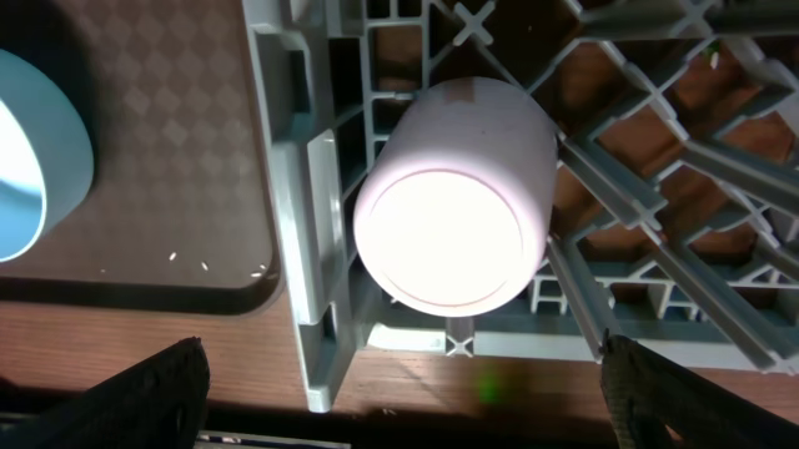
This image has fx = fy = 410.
[request] Move the end effector until it points at the light blue cup at (45,144) — how far in each direction, sideways and vertical? (in centimetres) Leave out the unit. Use signs: + is right and up.
[reply] -17.0, 2.5
[request] What is the remaining forward travel for the fingers to reach the white cup at (453,207)? (in centimetres) Leave out the unit.
[reply] 3.2
[request] From the wrist cam's point of view, where is the white cup at (453,207) relative to the gripper's aim, horizontally and vertically? (in centimetres) Leave out the unit. Use signs: + is right and up.
[reply] 1.6, 2.8
[request] Distance the end effector must still advance to draw even with the light blue cup at (45,144)? (in centimetres) Leave out the unit.
[reply] 11.9
